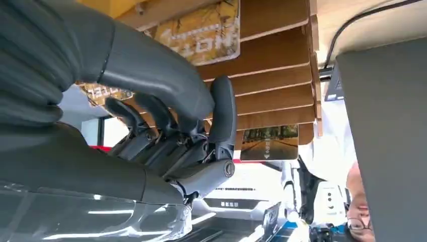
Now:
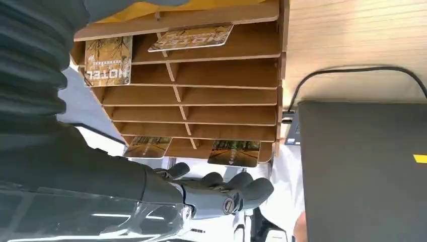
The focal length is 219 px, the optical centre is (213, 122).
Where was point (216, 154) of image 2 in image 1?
[248, 147]
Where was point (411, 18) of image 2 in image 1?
out of view
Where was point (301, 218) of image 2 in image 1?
[354, 169]
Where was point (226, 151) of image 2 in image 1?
[259, 142]
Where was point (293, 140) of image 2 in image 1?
[335, 96]
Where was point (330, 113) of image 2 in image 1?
[380, 61]
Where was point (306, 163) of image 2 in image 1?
[357, 131]
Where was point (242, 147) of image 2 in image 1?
[277, 134]
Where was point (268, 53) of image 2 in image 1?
[291, 22]
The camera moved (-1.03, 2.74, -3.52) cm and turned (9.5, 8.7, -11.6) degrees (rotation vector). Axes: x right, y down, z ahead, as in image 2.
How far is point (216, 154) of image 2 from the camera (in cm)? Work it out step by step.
Same point in image 1: (248, 147)
Lens distortion: small
Corrected for the turn = (248, 147) rotated by (-9.5, -8.7, 11.6) degrees = (206, 188)
Disparity in y = 188 - 154 = 34 px
Pixels from centre = 188 - 122 = 66 px
Depth = (focal length * move down - pixels from centre * move ahead) / disparity = (219 * 2.74 - 66 * (-3.52)) / 34 = (600.06 - (-232.32)) / 34 = 832.38 / 34 = 24.5 cm
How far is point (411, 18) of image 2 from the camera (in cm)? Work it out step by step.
Same point in image 1: out of view, so can't triangulate
Depth by eye: about 22.3 cm
